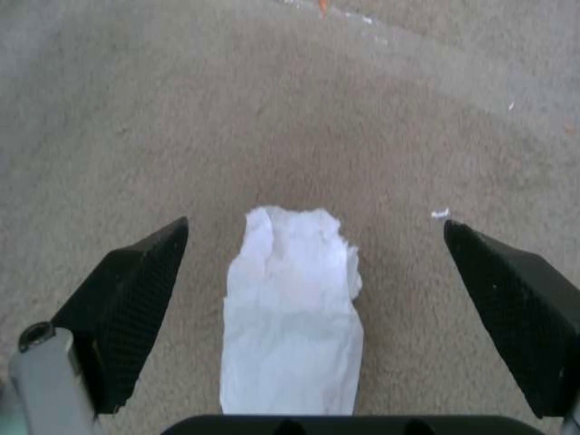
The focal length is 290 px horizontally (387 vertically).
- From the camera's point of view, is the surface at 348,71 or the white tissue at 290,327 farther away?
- the surface at 348,71
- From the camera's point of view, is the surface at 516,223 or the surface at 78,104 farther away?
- the surface at 78,104
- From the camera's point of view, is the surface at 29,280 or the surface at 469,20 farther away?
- the surface at 469,20
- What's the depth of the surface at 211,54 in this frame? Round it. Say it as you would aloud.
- twenty-eight centimetres
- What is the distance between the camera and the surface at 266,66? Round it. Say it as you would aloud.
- twenty-seven centimetres
